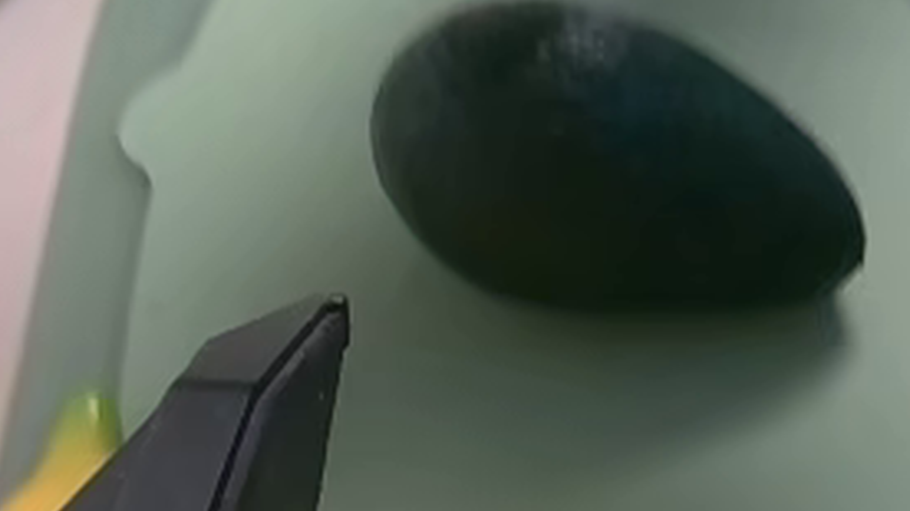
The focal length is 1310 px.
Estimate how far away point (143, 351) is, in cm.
27.5
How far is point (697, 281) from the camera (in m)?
0.246
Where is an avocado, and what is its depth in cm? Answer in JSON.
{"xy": [572, 153], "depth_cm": 22.7}
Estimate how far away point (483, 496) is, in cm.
25.0
